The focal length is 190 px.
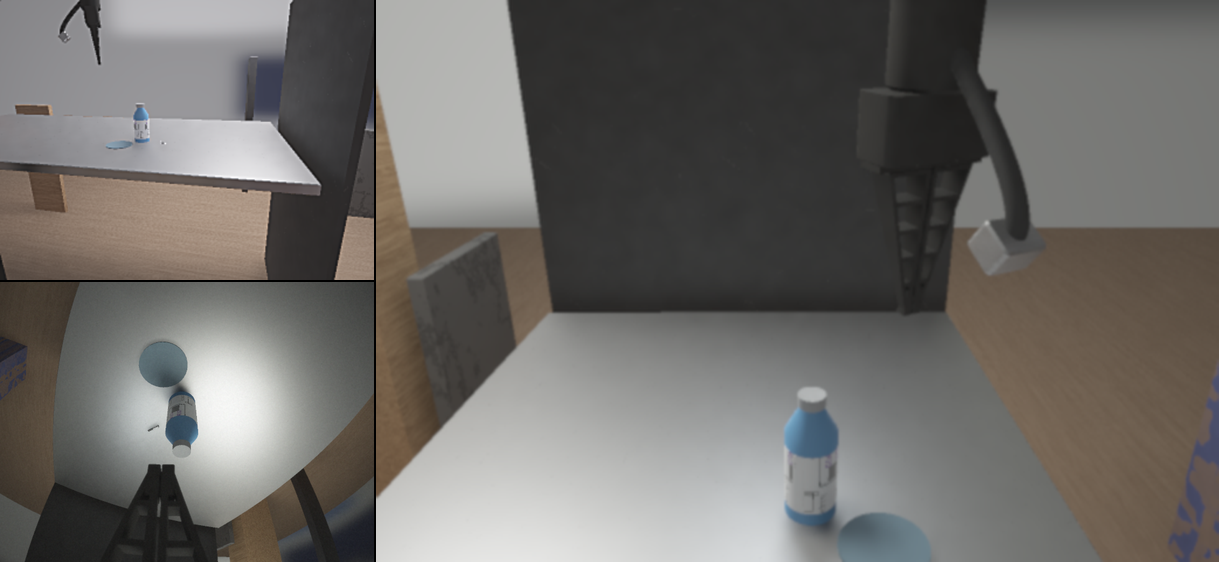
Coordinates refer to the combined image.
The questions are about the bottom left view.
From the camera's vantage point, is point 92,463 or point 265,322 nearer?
point 265,322

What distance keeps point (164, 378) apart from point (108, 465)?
0.342 metres

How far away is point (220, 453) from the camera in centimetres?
52.1

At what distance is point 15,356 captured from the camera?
997 millimetres

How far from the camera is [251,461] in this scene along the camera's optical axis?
55.0cm

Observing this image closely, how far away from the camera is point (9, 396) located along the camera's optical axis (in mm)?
1375

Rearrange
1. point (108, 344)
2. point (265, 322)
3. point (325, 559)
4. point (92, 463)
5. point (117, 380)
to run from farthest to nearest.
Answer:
point (325, 559)
point (92, 463)
point (117, 380)
point (108, 344)
point (265, 322)

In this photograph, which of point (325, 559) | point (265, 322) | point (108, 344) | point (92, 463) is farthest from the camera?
point (325, 559)

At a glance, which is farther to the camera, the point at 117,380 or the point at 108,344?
the point at 117,380

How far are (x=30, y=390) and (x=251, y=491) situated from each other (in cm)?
189.4

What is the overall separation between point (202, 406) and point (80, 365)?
0.283 metres

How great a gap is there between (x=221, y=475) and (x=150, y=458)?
226mm

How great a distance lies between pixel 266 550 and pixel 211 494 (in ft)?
5.084

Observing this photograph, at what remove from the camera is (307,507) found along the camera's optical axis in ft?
4.176

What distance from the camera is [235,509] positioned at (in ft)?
2.423

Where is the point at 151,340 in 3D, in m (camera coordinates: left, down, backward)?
(0.066, -0.153, -0.335)

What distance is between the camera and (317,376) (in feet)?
1.237

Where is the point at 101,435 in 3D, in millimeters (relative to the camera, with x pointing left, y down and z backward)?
(227, 38, -478)

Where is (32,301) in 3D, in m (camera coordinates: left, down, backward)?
(1.135, -0.898, -0.902)

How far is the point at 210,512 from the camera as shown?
745 millimetres

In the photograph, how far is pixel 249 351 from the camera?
35.1 cm

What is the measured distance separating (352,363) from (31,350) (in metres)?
1.903
